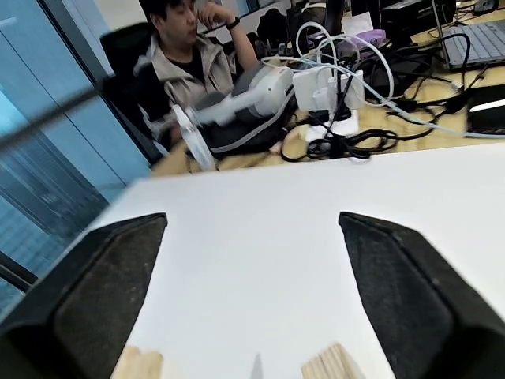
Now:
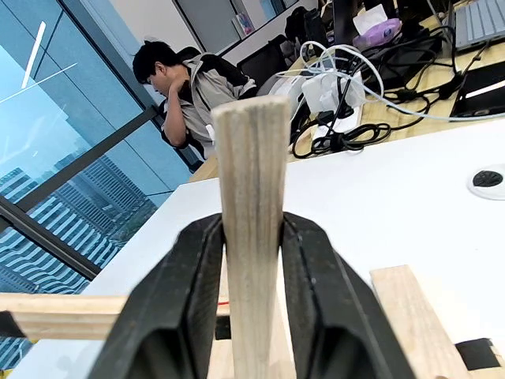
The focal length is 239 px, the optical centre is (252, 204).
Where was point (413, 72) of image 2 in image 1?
[408, 82]
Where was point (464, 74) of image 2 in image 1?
[470, 90]
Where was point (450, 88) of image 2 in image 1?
[459, 102]
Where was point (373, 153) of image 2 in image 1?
[384, 164]
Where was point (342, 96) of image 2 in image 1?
[342, 95]
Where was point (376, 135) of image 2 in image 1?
[383, 143]
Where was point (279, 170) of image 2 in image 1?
moved
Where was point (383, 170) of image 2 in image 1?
[400, 186]
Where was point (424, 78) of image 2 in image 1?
[421, 90]
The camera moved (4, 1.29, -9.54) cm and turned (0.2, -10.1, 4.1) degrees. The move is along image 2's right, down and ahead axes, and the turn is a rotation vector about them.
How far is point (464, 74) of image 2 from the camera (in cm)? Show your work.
Same point in image 1: (470, 90)
Lens distortion: small
Without the rotation = (470, 90) rotated by (-0.2, 10.1, -4.1) degrees = (551, 47)
Disparity in x = 551 − 464 = 87 px
Pixels from centre = 551 − 252 = 299 px
Depth = (focal length × move right − pixels from centre × move ahead) ÷ disparity = (239 × 4 − 299 × (-9.54)) ÷ 87 = (956 − (-2852.46)) ÷ 87 = 3808.46 ÷ 87 = 43.8 cm
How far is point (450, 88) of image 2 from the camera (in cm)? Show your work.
Same point in image 1: (459, 102)
Lens distortion: small
Without the rotation = (459, 102) rotated by (-0.2, 10.1, -4.1) degrees = (536, 64)
Disparity in x = 536 − 450 = 86 px
Pixels from centre = 536 − 252 = 284 px
Depth = (focal length × move right − pixels from centre × move ahead) ÷ disparity = (239 × 4 − 284 × (-9.54)) ÷ 86 = (956 − (-2709.36)) ÷ 86 = 3665.36 ÷ 86 = 42.6 cm
